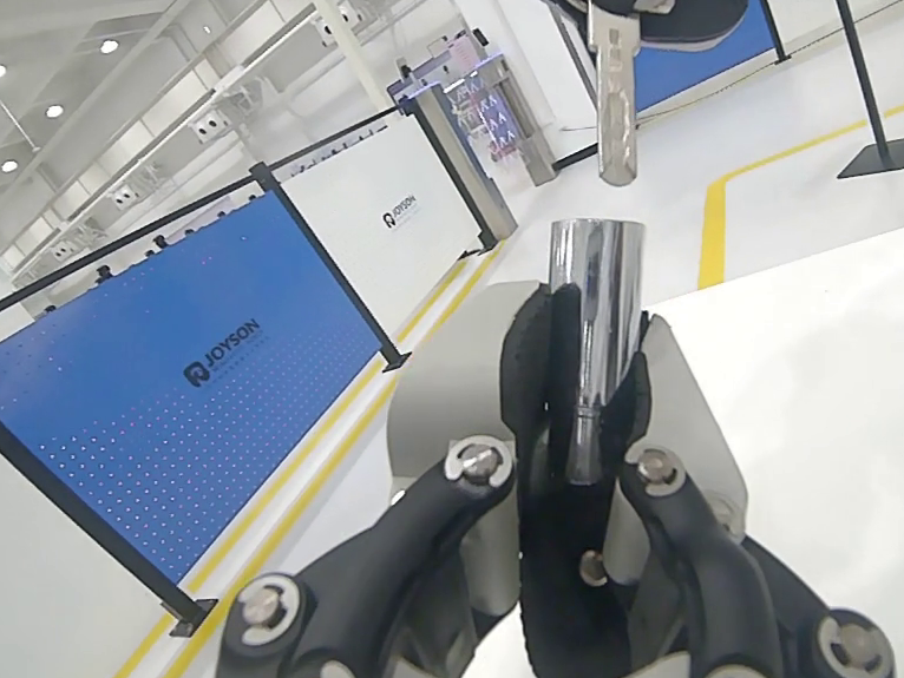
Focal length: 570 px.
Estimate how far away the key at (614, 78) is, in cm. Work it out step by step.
Actual size ≈ 3.2 cm
Opposite edges: (614, 15), (614, 185)
Size in the image = 185 - 15 = 170 px
Depth = focal length × actual size / size in the image = 570 × 3.2 / 170 = 10.7 cm
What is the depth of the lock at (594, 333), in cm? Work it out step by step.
Actual size ≈ 4.8 cm
Opposite edges: (592, 480), (597, 218)
Size in the image = √((597 - 592)² + (480 - 218)²) = 262 px
Depth = focal length × actual size / size in the image = 570 × 4.8 / 262 = 10.4 cm
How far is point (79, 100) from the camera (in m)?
5.851
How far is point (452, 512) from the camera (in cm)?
7.6
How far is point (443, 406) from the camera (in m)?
0.088
